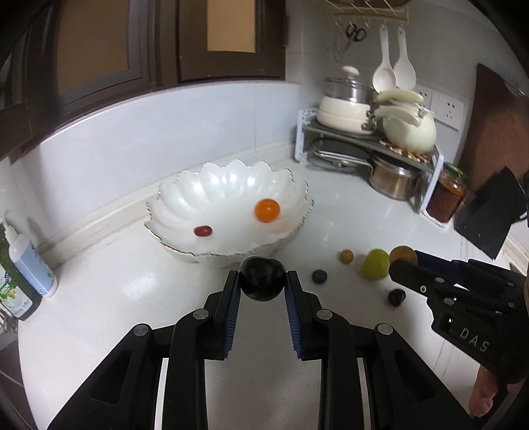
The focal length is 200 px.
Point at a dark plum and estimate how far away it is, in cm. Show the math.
Position in the image: (262, 278)
Edges: (240, 278), (286, 278)
Size in pixels = 286 - 240 = 46 px
Physical size ≈ 2.7 cm
Depth = focal length * physical size / size in pixels = 200 * 2.7 / 46 = 11.7 cm
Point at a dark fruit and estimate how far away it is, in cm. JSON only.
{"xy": [396, 297], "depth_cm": 22.7}
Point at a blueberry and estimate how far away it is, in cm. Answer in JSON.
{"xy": [319, 276], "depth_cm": 27.3}
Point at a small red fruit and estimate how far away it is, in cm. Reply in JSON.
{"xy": [203, 231], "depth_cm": 33.5}
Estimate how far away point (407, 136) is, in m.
0.36
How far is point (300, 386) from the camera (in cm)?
16.8
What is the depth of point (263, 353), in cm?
20.2
